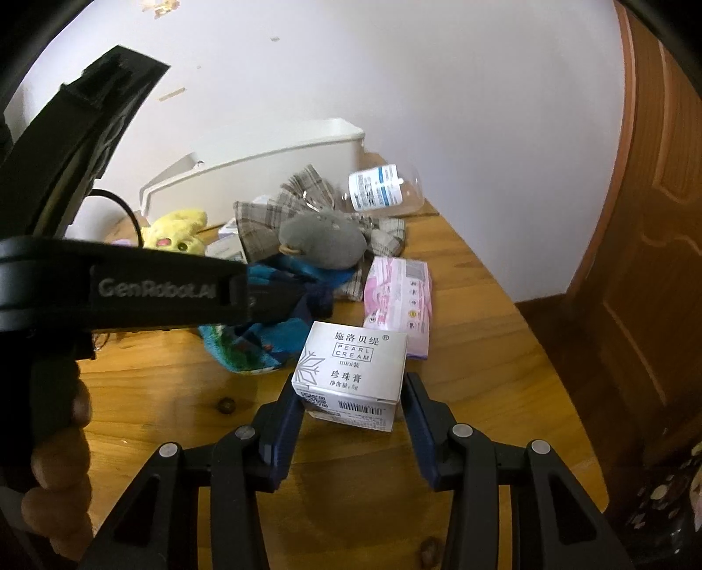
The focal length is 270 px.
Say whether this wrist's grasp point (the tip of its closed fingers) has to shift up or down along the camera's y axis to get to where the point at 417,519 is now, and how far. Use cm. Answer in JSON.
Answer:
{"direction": "down", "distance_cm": 6.0}

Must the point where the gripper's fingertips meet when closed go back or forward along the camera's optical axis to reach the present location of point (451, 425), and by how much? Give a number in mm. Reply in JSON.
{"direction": "back", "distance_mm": 54}

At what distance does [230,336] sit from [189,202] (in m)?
0.26

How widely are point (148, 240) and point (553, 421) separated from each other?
32.1cm

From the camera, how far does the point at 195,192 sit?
10.53 inches

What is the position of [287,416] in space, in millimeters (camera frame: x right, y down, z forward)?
(-23, 37, 82)

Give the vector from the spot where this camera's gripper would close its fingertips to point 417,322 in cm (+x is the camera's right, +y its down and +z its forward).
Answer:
(3.2, -2.7, 1.7)

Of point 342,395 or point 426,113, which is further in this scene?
point 426,113

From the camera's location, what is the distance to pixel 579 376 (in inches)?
32.67

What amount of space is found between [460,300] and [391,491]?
0.446ft

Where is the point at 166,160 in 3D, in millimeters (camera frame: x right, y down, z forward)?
(-427, -328, 431)

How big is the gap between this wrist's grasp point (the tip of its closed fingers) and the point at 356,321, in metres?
0.06

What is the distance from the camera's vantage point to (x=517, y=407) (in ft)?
0.41

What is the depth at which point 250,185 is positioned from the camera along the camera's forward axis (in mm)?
281

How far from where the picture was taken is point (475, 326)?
167mm

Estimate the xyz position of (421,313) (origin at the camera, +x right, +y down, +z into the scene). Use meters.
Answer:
(0.037, 0.005, 0.151)

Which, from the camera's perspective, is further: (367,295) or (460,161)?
(460,161)

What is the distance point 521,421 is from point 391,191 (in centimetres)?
21.2

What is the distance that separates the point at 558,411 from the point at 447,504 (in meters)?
0.09

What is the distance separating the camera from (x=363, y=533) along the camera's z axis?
0.09m

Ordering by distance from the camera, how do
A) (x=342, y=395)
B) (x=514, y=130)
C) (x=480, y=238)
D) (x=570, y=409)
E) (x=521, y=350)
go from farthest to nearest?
(x=480, y=238)
(x=514, y=130)
(x=521, y=350)
(x=570, y=409)
(x=342, y=395)

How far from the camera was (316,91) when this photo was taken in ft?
1.35

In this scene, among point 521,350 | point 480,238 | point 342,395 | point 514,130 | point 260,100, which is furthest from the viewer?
point 480,238

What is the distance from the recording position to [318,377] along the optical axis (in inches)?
3.66

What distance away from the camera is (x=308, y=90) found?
0.41m

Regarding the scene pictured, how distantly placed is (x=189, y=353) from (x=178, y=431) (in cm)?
6.0

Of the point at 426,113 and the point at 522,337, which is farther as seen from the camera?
the point at 426,113
